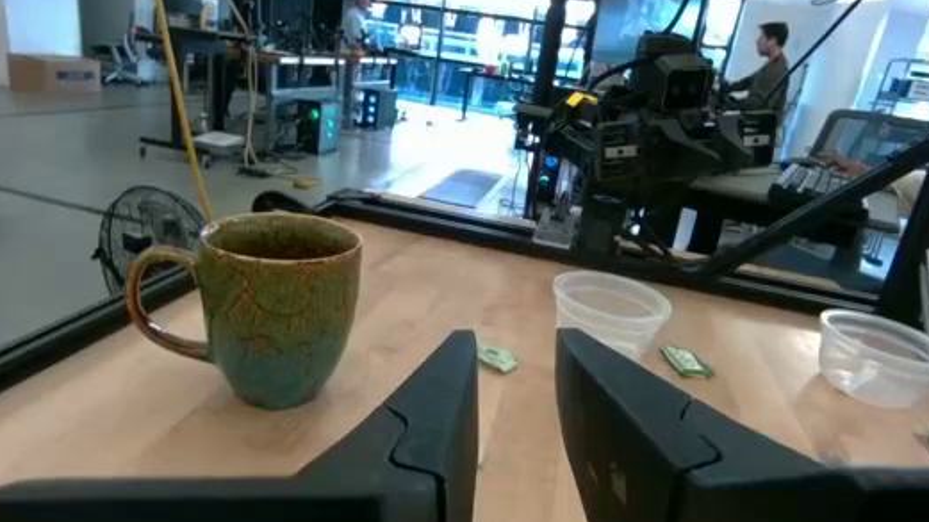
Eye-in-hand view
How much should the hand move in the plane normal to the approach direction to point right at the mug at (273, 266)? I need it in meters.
0.121 to the left / 0.072 down
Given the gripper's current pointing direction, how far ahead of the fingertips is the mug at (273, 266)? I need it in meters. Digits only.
0.220
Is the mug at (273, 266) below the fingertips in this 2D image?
no
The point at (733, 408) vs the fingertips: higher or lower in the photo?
lower
